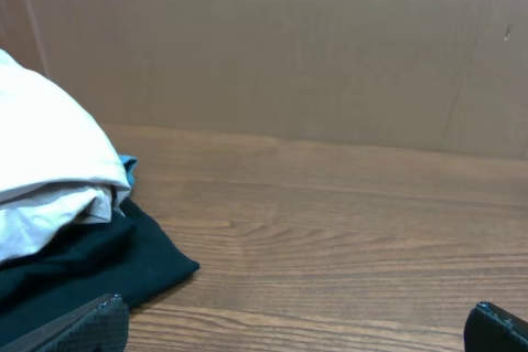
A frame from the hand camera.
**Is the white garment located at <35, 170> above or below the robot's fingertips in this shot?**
Above.

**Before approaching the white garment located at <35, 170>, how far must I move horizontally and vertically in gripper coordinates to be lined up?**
Left 17.9 cm, then down 2.2 cm.

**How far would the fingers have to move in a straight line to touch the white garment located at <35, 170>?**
About 23.5 cm.

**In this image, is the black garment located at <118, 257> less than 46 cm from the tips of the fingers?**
Yes.

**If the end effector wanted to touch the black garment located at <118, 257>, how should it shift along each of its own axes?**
Left 14.8 cm, then down 10.6 cm, then forward 16.5 cm.

